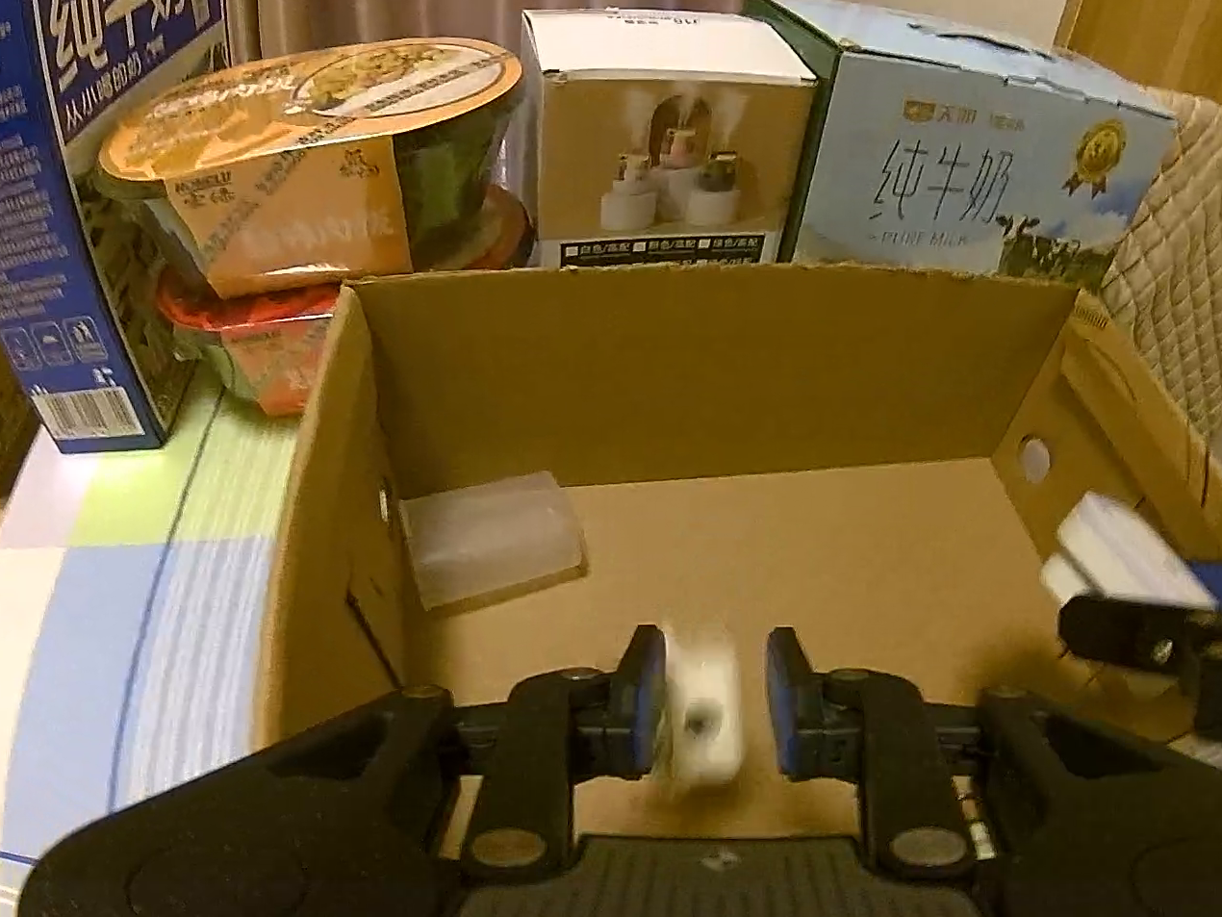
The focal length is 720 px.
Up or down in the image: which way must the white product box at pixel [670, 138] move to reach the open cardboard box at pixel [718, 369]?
down

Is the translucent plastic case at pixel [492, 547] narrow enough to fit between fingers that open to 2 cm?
no

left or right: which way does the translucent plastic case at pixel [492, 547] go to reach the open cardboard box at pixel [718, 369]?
right

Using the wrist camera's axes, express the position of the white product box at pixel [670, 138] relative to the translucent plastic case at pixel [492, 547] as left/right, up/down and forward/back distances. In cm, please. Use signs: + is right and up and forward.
(7.3, 18.5, 1.6)

